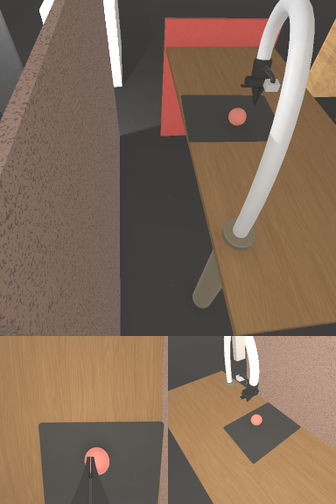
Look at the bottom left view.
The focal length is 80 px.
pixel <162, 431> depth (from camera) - 22 centimetres.
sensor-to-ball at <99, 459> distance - 19 centimetres.
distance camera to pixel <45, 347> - 24 centimetres.
